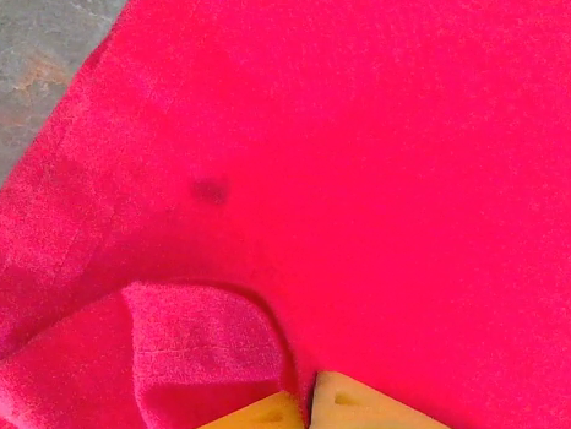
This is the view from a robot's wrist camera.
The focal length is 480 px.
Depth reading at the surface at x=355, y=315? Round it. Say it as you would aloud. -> seventeen centimetres
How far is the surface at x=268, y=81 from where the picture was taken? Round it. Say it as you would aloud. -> sixteen centimetres
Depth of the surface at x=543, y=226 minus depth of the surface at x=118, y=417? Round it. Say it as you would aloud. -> three centimetres
